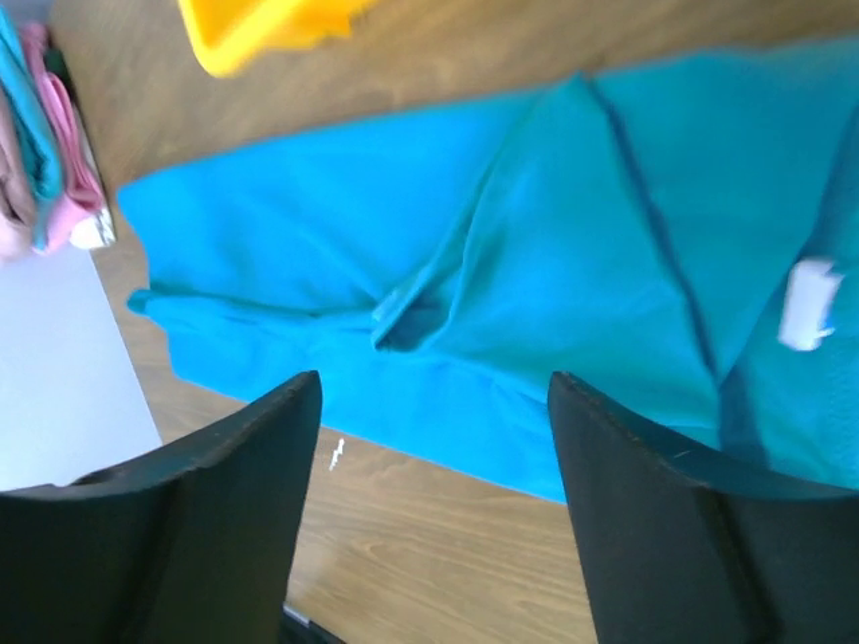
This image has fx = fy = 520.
Operator: Depth reading at the white neck label at [808, 303] (cm)? Round it.
Robot: about 17 centimeters
Operator: Next: overall length of the white neck label at [808, 303]. Use cm. Round it.
Robot: about 3 centimeters
